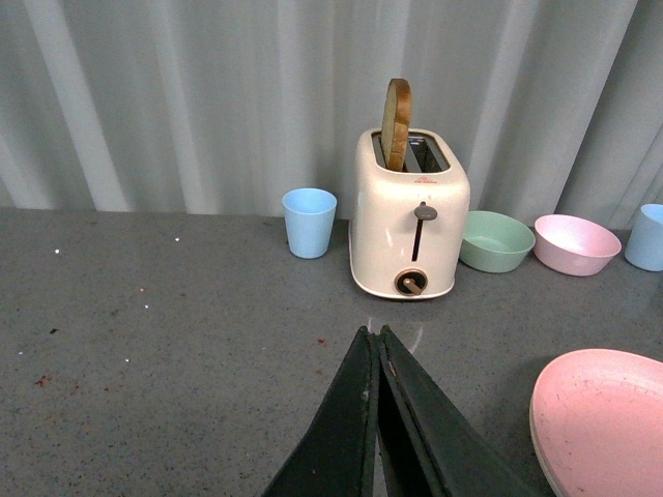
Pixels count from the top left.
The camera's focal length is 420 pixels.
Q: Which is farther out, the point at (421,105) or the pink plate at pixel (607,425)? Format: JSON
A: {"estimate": "point at (421,105)"}
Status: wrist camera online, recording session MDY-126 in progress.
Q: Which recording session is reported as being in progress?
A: The recording session in progress is MDY-126.
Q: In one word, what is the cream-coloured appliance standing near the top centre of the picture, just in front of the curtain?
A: Toaster
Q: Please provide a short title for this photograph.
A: Toaster and Pastel Tableware
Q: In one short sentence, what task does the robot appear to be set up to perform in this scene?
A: It appears to be set up for a toast-serving task, although the gripper is not holding anything yet.
